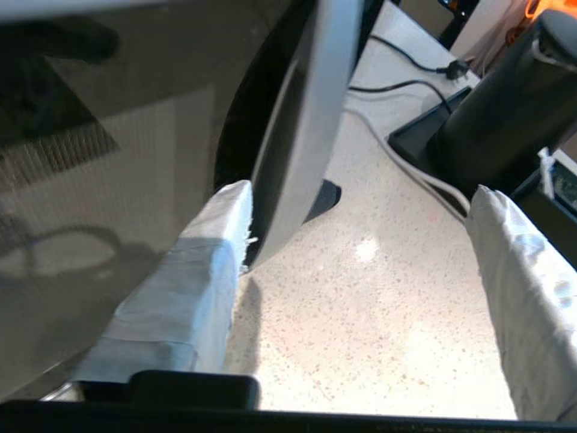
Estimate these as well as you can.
* **pixel of the black cylindrical appliance:** (526, 90)
* **the spot at (318, 234) camera distance:** 414 mm
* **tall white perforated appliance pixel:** Can't see any tall white perforated appliance
